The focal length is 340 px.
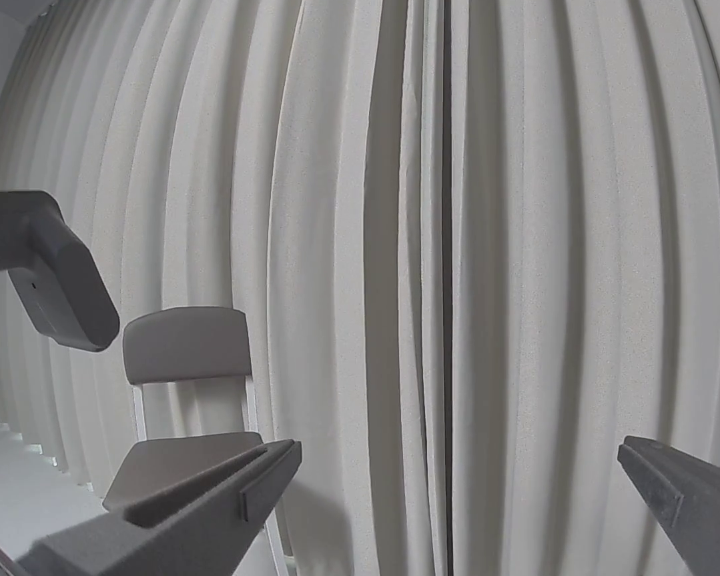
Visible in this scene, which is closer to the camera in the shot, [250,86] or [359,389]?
[359,389]

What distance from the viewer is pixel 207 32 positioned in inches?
41.55

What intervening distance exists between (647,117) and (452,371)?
2.273 feet

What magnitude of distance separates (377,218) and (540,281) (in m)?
0.372

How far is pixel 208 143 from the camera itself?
3.370 feet

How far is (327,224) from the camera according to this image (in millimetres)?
846

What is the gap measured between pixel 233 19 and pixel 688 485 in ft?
4.786

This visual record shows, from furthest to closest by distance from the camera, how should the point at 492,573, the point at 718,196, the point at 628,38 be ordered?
the point at 492,573 → the point at 628,38 → the point at 718,196

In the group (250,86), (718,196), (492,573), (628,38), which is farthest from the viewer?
(250,86)

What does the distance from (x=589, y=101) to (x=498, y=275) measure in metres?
0.465

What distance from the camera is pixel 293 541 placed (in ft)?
2.717

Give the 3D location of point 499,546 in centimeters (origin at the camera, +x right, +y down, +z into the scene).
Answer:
(31.8, 68.0, 72.1)

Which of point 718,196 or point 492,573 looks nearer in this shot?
point 718,196

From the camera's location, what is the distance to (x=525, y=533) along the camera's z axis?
0.641 m

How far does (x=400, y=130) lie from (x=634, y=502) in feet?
3.312

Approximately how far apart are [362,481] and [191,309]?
0.660 m

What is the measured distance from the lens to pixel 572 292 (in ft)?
2.027

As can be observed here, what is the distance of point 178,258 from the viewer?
105.0 centimetres

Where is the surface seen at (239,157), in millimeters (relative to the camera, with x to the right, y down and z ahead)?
(-366, -373, 986)

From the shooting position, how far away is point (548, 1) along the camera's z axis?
0.604 metres

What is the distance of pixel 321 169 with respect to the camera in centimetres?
83.9

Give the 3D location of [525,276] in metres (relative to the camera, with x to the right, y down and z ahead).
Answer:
(0.332, -0.023, 0.645)

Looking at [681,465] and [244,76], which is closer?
[681,465]
